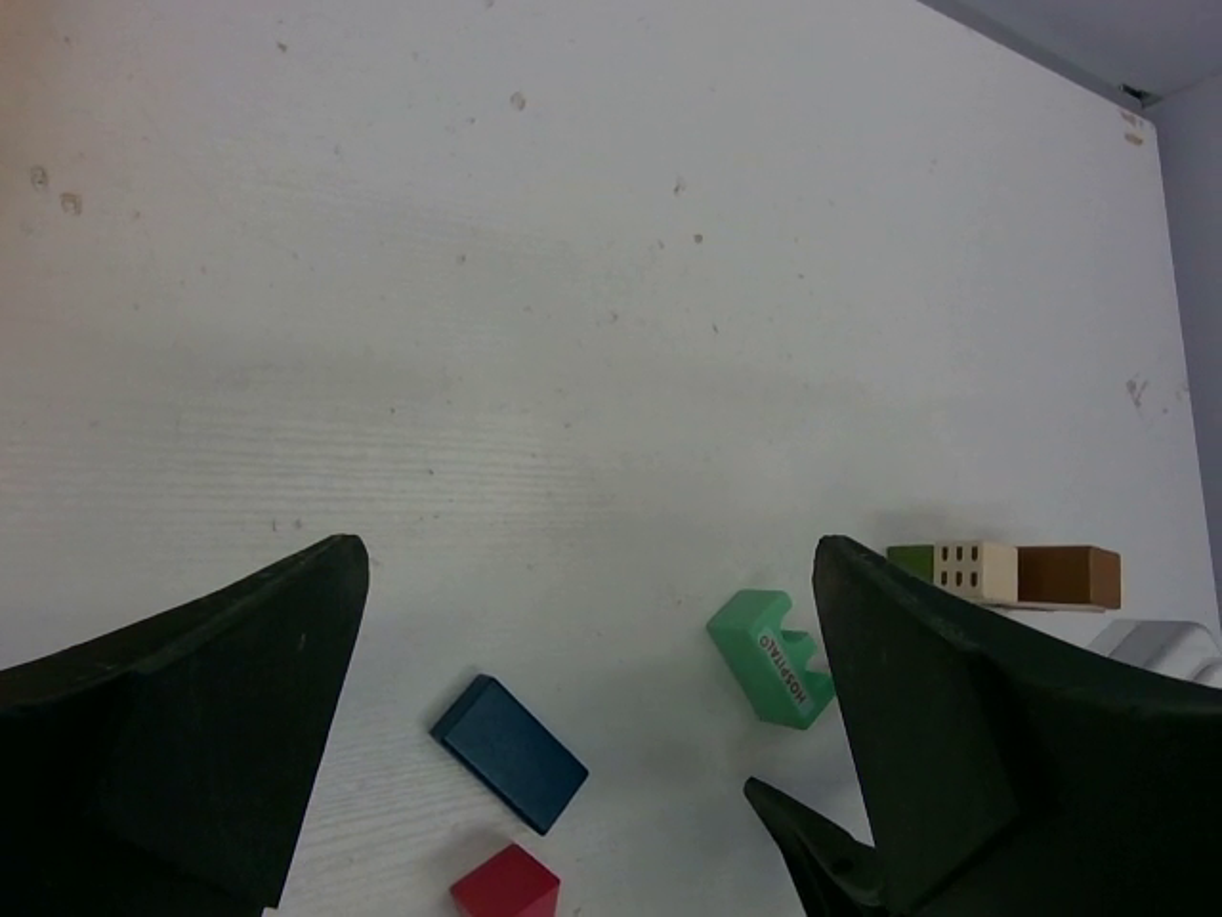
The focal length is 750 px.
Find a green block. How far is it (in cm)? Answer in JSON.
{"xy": [766, 658], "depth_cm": 33.9}
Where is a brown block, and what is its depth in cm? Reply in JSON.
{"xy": [1058, 574], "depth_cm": 37.9}
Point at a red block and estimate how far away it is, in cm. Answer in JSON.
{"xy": [510, 887], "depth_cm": 27.3}
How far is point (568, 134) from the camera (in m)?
0.350
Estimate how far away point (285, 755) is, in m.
0.114
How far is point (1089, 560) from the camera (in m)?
0.369
